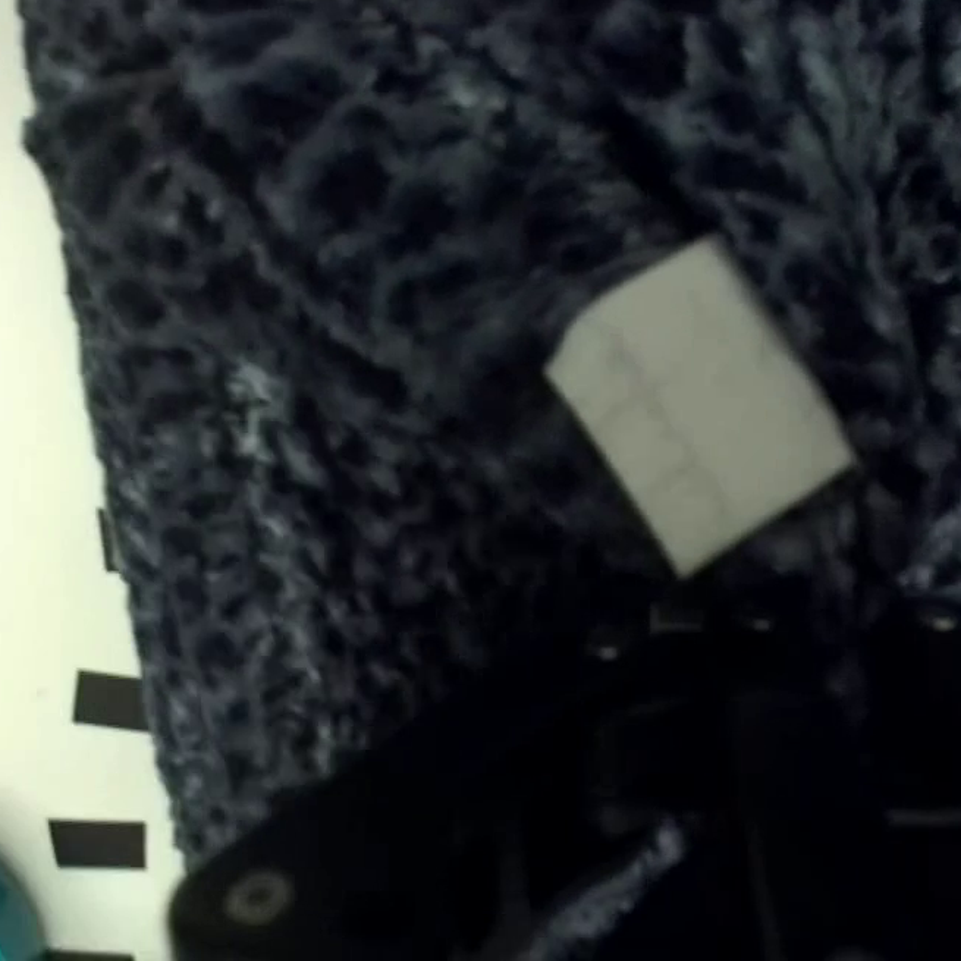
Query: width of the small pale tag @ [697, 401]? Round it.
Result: 3 centimetres
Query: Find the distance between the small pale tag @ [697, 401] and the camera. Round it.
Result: 15 centimetres
